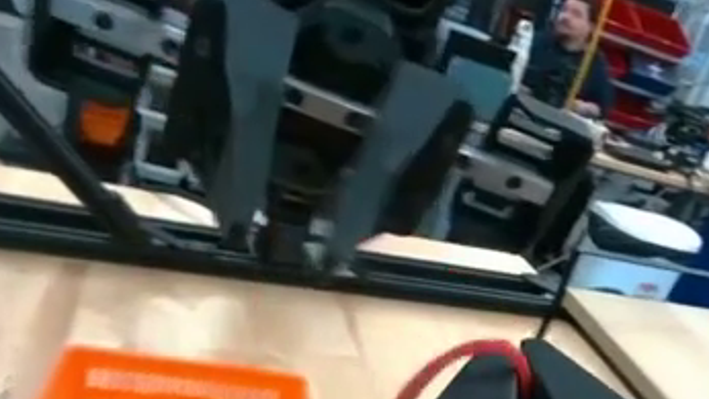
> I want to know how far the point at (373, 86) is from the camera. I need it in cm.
approx. 23.0 cm
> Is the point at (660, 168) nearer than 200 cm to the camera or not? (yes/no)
no
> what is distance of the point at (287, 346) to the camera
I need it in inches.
approx. 23.3 in
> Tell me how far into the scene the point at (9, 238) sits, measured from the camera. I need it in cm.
approx. 62.1 cm
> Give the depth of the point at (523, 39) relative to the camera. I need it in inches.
approx. 96.9 in
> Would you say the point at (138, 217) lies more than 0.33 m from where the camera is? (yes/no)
yes
